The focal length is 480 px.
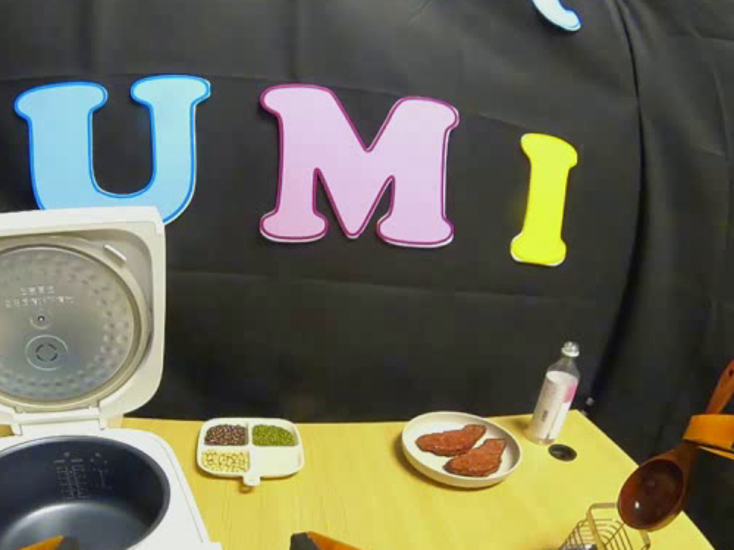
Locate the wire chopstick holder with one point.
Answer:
(599, 549)

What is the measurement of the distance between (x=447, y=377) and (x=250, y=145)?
613 mm

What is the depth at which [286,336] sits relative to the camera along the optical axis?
80.5cm

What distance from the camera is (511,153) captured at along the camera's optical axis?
0.876 metres

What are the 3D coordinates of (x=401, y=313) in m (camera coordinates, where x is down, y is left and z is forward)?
(0.076, -0.065, 0.865)

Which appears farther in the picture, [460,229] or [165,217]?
[460,229]

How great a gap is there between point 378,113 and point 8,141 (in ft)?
2.075

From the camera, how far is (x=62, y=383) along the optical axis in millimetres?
379

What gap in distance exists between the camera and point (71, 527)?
35.1cm

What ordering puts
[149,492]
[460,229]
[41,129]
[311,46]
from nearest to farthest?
[149,492] → [41,129] → [311,46] → [460,229]

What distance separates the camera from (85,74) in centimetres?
61.1

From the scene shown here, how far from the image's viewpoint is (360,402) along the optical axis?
87.8 cm

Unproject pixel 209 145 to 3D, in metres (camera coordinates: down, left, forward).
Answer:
(-0.243, 0.238, 0.706)

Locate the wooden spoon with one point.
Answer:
(656,492)

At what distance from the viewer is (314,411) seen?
852mm

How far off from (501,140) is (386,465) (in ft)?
2.243

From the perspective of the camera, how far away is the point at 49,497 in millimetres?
360

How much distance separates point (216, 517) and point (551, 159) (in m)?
0.938

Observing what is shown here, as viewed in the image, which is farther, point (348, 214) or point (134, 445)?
point (348, 214)

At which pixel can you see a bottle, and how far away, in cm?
[555,390], 75.1 cm
